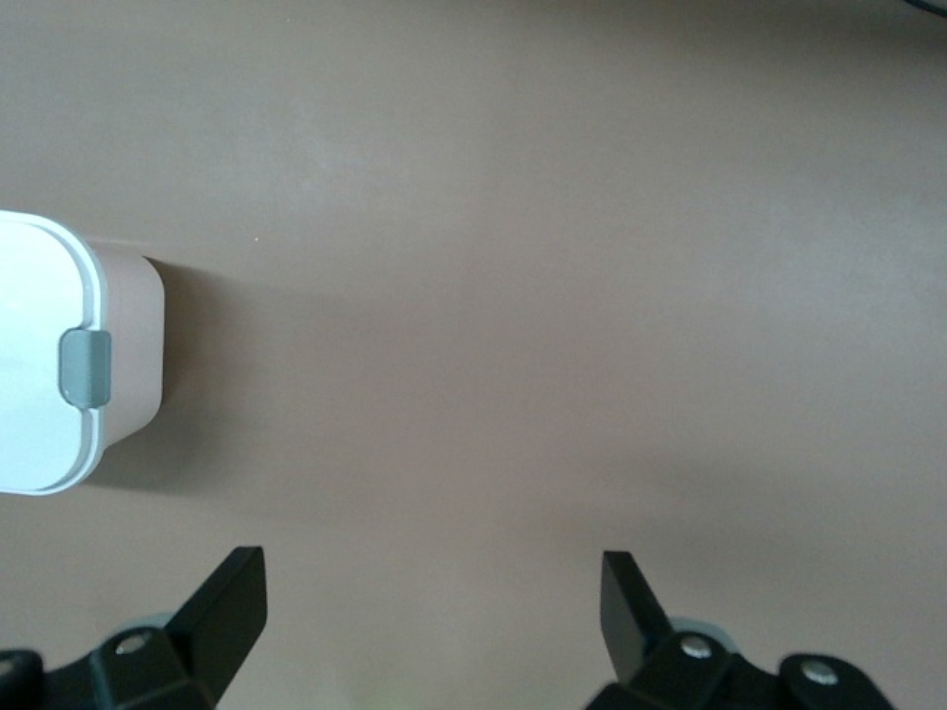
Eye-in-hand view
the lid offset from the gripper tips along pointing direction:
30 centimeters
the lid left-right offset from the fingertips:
33 centimeters left
